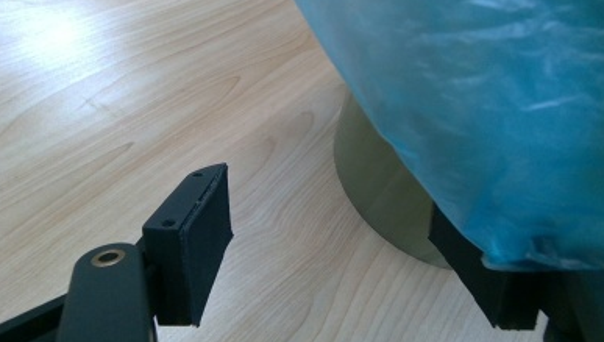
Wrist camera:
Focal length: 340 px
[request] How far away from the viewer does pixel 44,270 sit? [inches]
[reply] approx. 6.8 inches
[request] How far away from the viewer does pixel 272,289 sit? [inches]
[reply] approx. 7.5 inches
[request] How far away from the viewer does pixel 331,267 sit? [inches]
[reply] approx. 8.0 inches
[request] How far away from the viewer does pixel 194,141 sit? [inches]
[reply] approx. 9.1 inches
